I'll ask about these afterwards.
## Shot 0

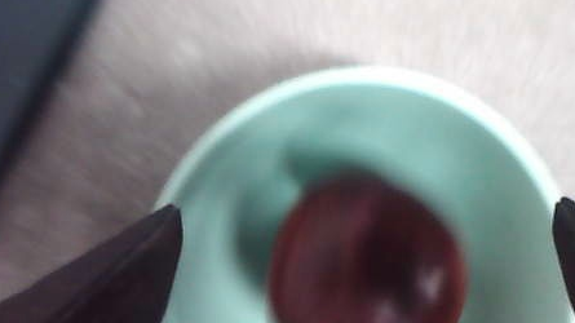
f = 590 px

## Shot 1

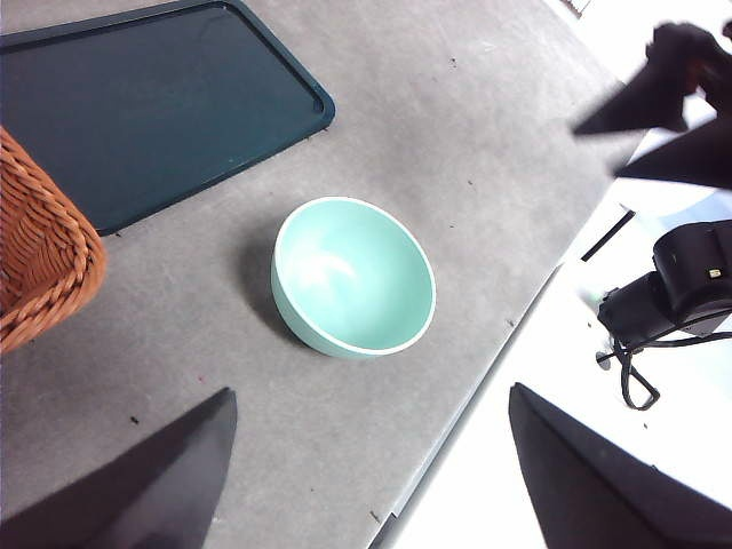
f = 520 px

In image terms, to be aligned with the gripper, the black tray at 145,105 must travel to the right.
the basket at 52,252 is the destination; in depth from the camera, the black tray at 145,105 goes closer
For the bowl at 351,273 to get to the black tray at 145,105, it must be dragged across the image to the left.
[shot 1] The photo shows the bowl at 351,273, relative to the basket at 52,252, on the right.
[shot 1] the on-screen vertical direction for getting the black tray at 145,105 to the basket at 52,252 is down
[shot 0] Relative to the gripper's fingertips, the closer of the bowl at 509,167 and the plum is the plum.
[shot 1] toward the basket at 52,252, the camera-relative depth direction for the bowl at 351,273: closer
